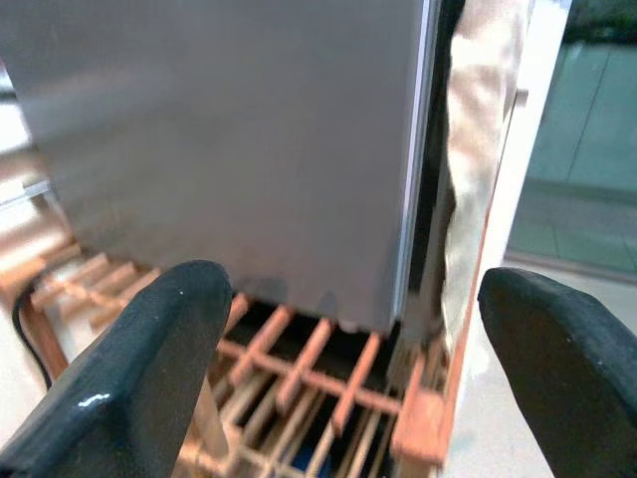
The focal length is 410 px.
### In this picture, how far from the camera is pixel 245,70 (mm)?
276

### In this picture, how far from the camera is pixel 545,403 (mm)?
76

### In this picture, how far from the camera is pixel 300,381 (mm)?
331

